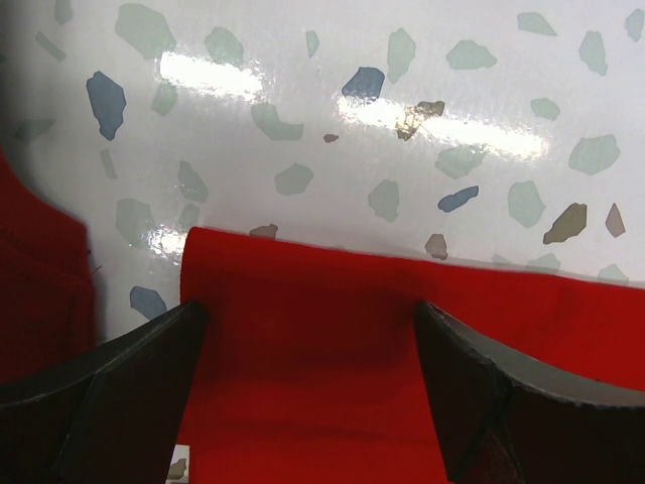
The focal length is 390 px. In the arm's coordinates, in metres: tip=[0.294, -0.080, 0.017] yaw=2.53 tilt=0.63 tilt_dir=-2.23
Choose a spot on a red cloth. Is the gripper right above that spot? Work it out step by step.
Red cloth: at (307, 395)
Going straight down, the gripper lands at: (307, 304)
Error right in the image ≈ -0.001 m
Error up in the image ≈ -0.041 m
Image right, in the arm's axes = (cos(yaw), sin(yaw)) = (cos(2.53), sin(2.53)) = (-0.819, 0.574)
Image up, in the arm's axes = (-sin(yaw), cos(yaw)) = (-0.574, -0.819)
Move = error right × image right + error up × image up = -0.001 × (-0.819, 0.574) + (-0.041) × (-0.574, -0.819) = (0.024, 0.033) m
Target = tip + move = (0.294, -0.080) + (0.024, 0.033) = (0.318, -0.047) m
Distance to move = √(0.024² + 0.033²) = 0.041 m
Lined up (within 0.02 m)? 0.041 ≥ 0.02, so no
